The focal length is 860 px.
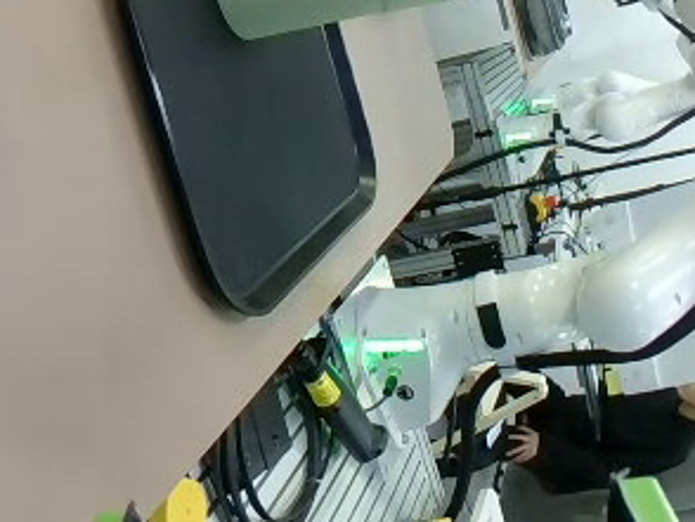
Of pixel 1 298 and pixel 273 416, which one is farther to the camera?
pixel 273 416

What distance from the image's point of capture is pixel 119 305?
0.418m

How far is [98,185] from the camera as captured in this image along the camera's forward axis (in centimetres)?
41.9

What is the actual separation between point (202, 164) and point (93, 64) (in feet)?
0.358

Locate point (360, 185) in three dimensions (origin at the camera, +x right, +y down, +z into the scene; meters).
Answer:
(0.012, -0.070, 0.794)

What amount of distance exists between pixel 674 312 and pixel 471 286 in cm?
24.1

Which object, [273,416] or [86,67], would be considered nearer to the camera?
[86,67]

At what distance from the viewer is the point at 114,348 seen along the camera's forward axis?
410mm

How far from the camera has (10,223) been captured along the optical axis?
352mm

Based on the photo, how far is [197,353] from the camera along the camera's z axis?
48.2 centimetres

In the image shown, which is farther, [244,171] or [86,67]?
[244,171]

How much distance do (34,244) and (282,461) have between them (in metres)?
0.541

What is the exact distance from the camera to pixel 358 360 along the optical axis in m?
0.950

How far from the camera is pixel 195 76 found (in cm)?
52.6

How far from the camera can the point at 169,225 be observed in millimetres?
477

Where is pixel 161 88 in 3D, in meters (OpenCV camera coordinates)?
(-0.109, -0.100, 0.487)

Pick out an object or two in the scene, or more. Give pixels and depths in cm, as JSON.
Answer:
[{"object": "tray", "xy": [237, 126], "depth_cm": 57.9}]

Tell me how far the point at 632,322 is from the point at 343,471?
37.0cm
